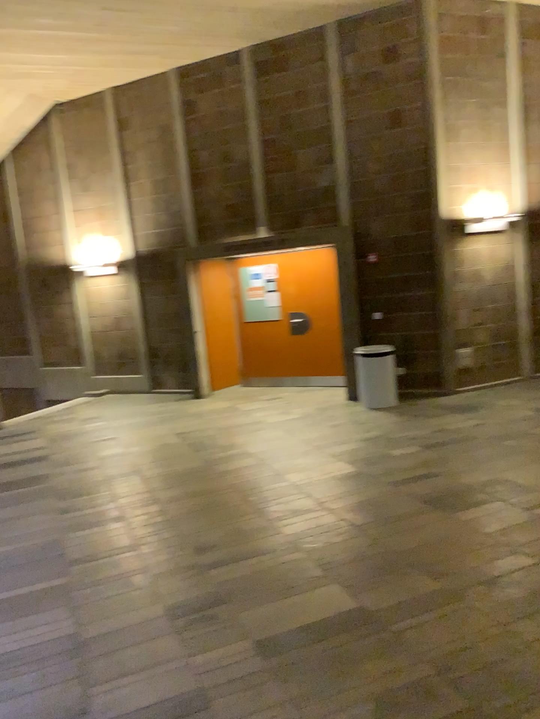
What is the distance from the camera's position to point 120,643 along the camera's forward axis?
290cm

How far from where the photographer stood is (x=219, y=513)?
439 cm

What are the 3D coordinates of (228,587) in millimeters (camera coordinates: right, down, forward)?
(-228, 1312, 3324)

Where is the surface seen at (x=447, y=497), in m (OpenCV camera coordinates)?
(1.27, 1.04, 4.27)

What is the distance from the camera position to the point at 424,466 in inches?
194

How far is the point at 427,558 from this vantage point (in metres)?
3.42

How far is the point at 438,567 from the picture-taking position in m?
3.31

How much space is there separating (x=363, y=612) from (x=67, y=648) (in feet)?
4.76

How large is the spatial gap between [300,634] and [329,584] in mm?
469

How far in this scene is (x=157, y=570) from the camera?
3600 millimetres

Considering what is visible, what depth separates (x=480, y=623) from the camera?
9.09 feet

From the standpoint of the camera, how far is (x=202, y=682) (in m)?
2.58

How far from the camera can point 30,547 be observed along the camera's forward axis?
4070mm

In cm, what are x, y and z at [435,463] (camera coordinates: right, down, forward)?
(139, 93, 495)
